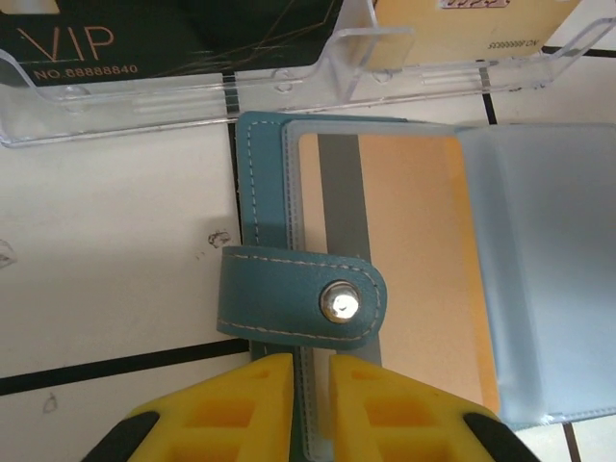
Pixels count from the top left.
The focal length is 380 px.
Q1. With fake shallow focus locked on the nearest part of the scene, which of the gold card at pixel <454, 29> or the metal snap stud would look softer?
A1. the gold card

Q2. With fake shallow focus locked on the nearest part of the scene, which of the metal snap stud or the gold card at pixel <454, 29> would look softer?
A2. the gold card

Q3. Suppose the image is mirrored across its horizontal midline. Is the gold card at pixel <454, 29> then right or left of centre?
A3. right

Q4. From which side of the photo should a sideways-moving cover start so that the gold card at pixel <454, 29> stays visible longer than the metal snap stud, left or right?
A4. left

